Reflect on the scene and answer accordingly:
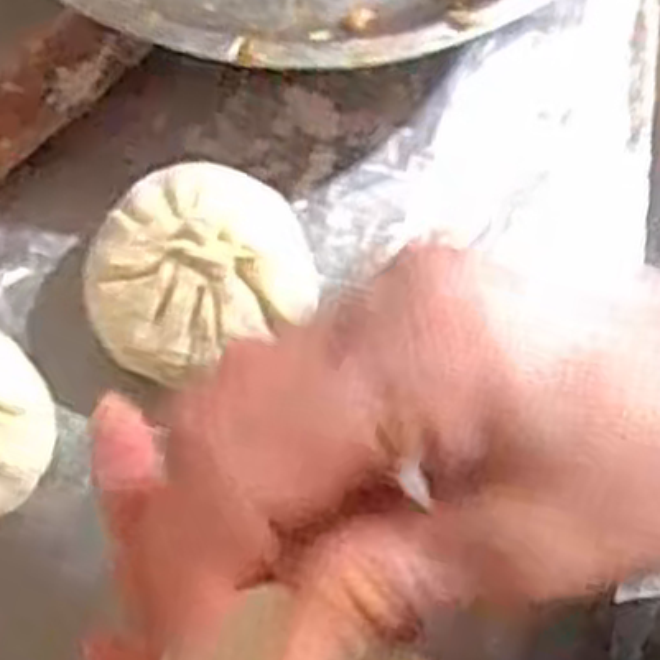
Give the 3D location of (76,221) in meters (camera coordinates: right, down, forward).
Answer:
(-0.084, -0.036, 0.421)

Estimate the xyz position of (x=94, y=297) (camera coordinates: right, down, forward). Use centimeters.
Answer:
(-7.3, -1.0, 39.3)

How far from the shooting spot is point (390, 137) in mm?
435

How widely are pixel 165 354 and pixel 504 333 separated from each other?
191mm

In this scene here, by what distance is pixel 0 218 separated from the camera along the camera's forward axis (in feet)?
1.376

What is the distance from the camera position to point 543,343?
8.37 inches

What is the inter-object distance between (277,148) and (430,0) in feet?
0.240

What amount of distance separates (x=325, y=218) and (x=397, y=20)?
7.3cm

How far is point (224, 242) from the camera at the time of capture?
371mm

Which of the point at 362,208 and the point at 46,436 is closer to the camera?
the point at 46,436

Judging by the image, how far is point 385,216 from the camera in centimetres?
43.3

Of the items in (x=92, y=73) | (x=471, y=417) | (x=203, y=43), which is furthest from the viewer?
(x=92, y=73)

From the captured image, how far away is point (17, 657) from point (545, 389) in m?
0.240

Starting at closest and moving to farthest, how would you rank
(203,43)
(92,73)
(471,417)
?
(471,417) → (203,43) → (92,73)

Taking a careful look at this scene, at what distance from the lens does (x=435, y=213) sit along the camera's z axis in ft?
1.430

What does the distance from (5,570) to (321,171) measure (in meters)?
0.167

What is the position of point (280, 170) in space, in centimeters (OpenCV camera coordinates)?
(-1.7, -5.4, 43.2)

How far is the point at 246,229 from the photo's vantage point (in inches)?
15.18

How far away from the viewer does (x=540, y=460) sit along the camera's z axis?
0.695ft

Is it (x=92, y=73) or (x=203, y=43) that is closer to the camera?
(x=203, y=43)

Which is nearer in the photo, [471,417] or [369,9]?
[471,417]

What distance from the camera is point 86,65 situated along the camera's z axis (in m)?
0.410
